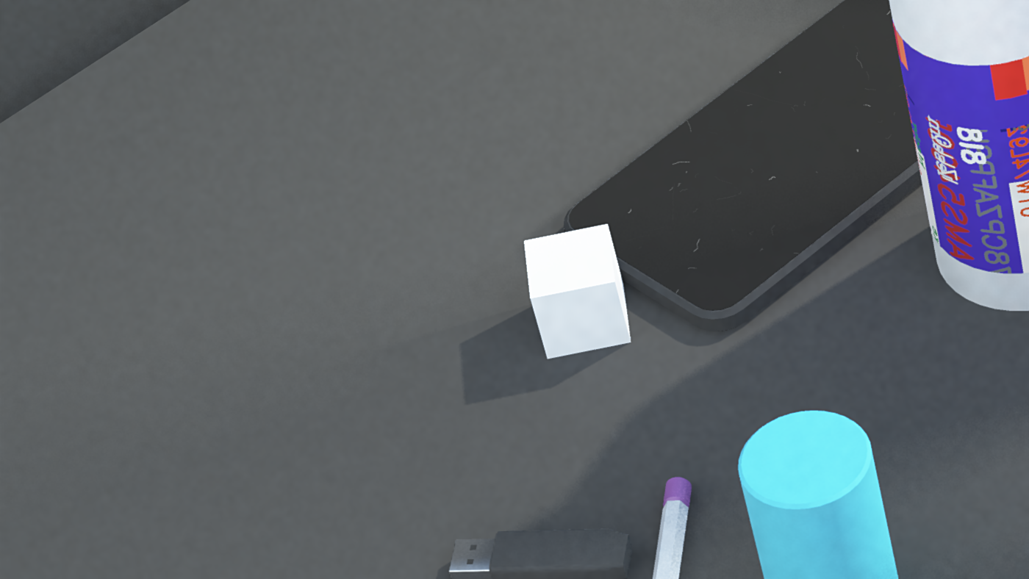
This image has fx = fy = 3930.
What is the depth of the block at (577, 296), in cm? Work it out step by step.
Physical size: about 3.5 cm
Endpoints: (565, 233), (588, 350)
Size in pixels = sqrt((588 - 565)^2 + (350 - 233)^2) = 119 px
Distance = focal length * physical size / size in pixels = 3930 * 3.5 / 119 = 115.6 cm
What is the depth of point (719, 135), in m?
1.20
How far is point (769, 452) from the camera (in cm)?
102.3
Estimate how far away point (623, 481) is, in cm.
111.0
